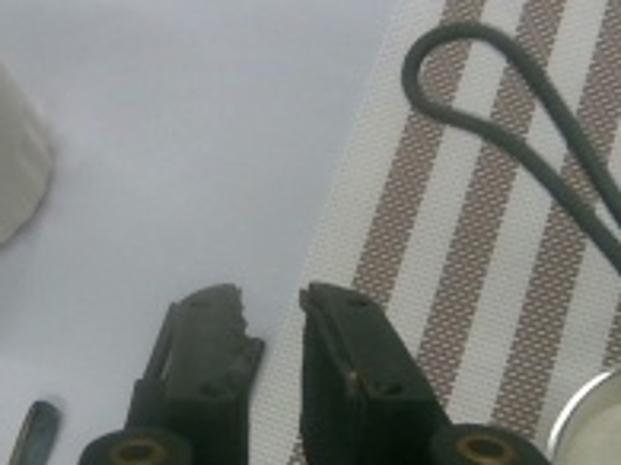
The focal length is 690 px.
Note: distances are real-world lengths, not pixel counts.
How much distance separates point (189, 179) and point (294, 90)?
0.043m

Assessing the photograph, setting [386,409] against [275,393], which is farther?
[275,393]

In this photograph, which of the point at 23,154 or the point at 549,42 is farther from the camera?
the point at 549,42

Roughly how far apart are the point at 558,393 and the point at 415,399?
0.413ft

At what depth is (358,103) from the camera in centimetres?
21.8

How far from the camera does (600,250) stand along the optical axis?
0.200 metres

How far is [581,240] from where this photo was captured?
0.201 meters

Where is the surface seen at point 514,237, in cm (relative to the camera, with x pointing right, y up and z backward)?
(5.5, -0.2, -20.2)

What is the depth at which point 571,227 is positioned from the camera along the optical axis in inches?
7.97

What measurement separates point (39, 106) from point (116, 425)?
10.9 cm

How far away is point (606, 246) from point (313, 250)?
7.9 centimetres

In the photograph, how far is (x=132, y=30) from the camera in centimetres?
23.2

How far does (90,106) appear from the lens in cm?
22.2

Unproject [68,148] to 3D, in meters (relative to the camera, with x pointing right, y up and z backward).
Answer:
(-0.078, 0.027, -0.217)

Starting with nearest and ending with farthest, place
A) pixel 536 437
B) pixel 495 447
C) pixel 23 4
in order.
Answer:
pixel 495 447, pixel 536 437, pixel 23 4

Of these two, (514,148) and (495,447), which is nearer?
(495,447)

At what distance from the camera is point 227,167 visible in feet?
0.698

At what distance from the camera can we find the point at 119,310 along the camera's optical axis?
19.8 centimetres

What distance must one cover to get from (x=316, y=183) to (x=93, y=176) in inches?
2.74

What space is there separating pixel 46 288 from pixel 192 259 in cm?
4.6

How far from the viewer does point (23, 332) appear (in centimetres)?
19.6

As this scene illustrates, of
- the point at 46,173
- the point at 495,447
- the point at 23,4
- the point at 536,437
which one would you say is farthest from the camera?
the point at 23,4

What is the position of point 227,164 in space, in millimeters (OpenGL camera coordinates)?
(-26, 21, -213)
